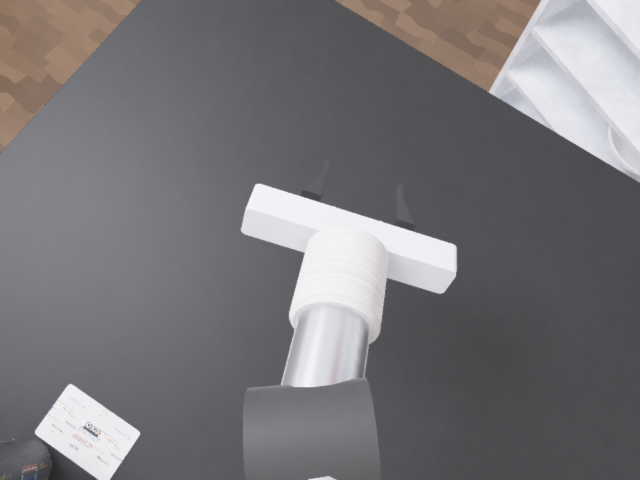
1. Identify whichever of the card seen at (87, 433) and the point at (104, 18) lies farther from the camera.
The point at (104, 18)
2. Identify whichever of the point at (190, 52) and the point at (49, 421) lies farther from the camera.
The point at (190, 52)
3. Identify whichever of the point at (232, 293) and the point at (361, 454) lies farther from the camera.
The point at (232, 293)
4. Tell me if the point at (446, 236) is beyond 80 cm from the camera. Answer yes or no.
No
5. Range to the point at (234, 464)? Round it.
Around 52 cm
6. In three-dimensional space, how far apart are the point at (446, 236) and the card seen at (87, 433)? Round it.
Around 40 cm
